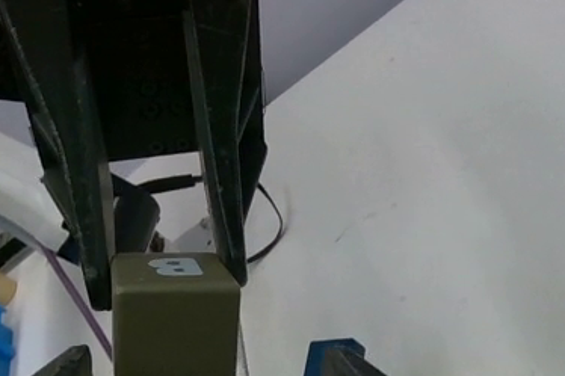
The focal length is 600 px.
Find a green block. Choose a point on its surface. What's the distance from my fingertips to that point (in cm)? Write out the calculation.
Where the fingertips would meet: at (210, 343), depth ≈ 14.9 cm
Green block: at (175, 301), depth ≈ 13.4 cm
Ahead = object depth - fingertip depth = 13.4 - 14.9 = -1.5 cm
Right of the fingertips ≈ -0.8 cm
Down from the fingertips ≈ -1.1 cm
Distance = √(ahead² + right² + down²) = √((-1.5)² + (-0.8)² + (-1.1)²) = 2.0 cm
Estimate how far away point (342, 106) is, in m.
0.61
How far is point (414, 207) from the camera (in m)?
0.48
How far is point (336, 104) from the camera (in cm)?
62.1
